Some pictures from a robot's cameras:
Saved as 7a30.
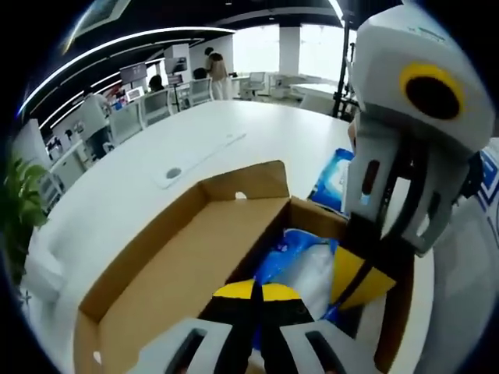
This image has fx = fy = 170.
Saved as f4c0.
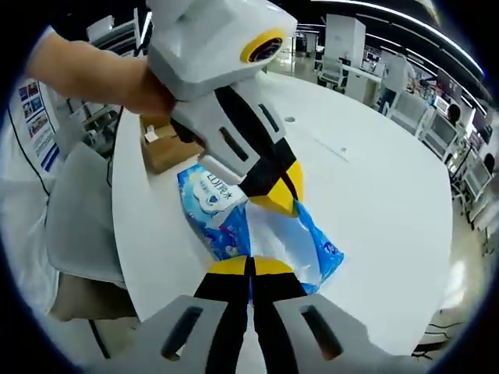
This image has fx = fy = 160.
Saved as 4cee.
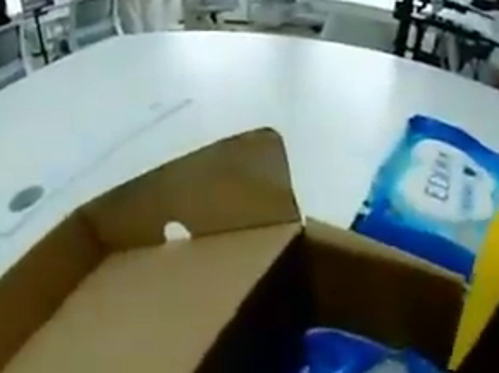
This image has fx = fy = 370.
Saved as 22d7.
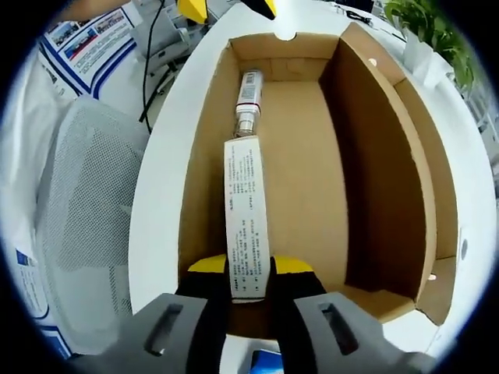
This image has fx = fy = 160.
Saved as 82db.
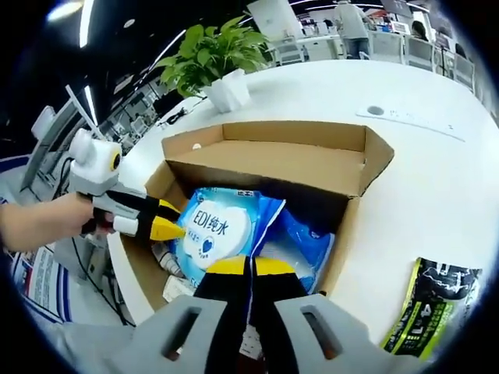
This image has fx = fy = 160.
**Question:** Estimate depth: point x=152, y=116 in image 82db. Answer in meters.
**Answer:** 4.783 meters

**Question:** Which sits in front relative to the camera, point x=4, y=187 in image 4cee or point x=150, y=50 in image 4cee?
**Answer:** point x=4, y=187 in image 4cee

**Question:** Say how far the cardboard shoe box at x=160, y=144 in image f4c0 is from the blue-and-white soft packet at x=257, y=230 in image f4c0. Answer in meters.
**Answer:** 0.318 meters

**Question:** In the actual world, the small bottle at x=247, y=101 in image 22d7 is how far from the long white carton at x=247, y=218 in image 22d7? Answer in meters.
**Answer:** 0.144 meters

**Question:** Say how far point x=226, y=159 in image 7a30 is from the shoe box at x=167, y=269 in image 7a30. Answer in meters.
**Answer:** 0.290 meters

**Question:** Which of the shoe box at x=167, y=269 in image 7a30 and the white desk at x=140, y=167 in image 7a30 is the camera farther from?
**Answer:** the white desk

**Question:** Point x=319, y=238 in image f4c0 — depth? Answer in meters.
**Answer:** 0.122 meters

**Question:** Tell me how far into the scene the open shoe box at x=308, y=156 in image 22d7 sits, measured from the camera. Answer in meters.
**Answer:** 0.177 meters

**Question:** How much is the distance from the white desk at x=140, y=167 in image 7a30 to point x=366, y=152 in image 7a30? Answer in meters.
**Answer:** 0.514 meters

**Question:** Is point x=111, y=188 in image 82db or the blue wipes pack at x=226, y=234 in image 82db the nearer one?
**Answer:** the blue wipes pack at x=226, y=234 in image 82db

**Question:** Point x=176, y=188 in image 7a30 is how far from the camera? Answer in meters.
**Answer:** 0.313 meters

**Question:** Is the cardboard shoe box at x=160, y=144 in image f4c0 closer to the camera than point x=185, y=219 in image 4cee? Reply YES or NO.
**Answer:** NO

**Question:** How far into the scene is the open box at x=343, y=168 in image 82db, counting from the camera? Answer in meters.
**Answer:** 0.142 meters

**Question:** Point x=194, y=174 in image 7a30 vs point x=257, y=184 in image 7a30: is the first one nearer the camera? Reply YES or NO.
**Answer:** NO

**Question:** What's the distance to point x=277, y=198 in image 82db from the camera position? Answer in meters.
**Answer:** 0.147 meters

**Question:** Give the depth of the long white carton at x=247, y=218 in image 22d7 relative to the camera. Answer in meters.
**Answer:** 0.104 meters

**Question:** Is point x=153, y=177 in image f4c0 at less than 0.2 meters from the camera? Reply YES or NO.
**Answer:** NO

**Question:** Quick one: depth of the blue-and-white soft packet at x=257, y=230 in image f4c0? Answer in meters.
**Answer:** 0.134 meters

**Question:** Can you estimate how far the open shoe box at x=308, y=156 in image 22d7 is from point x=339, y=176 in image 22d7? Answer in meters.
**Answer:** 0.043 meters

